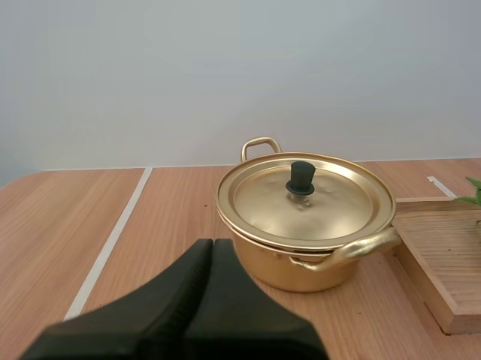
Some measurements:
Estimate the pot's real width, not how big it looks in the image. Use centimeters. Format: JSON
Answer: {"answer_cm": 15.9}
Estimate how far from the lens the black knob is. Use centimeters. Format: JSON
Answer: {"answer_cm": 27.6}
